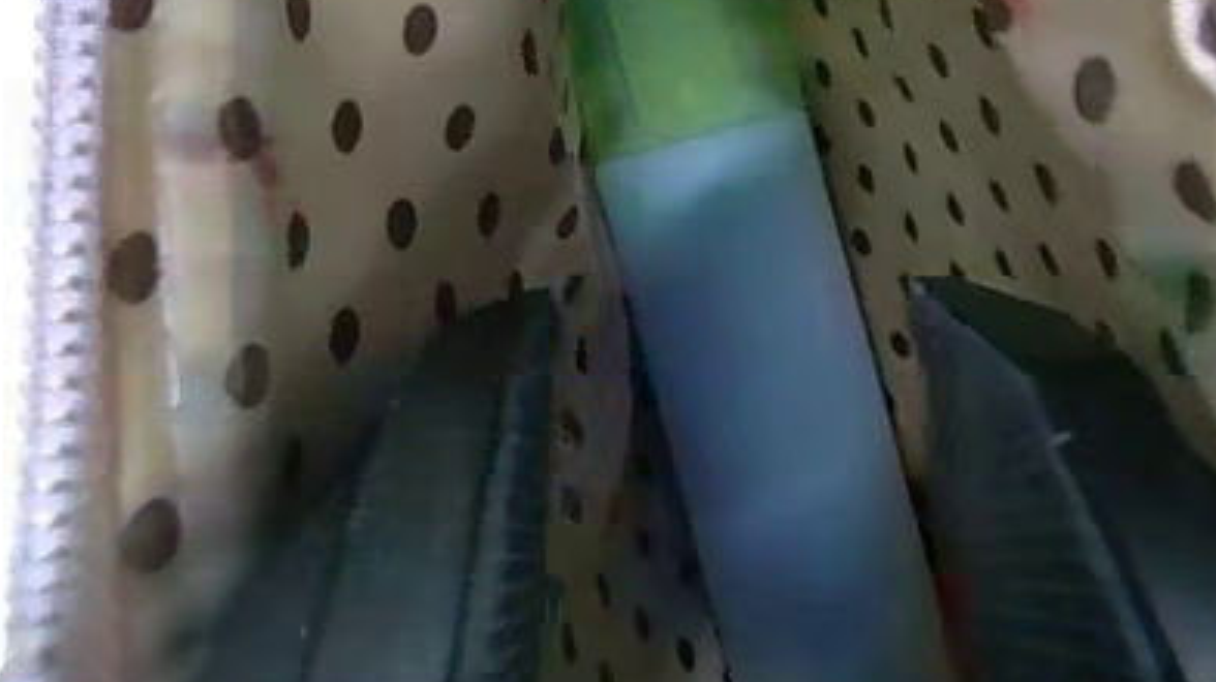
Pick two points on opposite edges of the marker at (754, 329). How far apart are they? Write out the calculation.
Actual size ~ 2.2 cm
Opposite edges: (644, 358), (857, 303)
Apparent size = sqrt((857 - 644)**2 + (358 - 303)**2) = 220 px
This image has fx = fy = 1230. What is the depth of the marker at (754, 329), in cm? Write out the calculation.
Depth = focal length * actual size / apparent size = 1230 * 2.2 / 220 = 12.3 cm
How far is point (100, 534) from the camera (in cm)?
6.1
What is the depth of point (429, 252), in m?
0.095
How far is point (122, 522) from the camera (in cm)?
6.2
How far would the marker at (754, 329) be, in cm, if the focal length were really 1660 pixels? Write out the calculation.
Depth = focal length * actual size / apparent size = 1660 * 2.2 / 220 = 16.6 cm
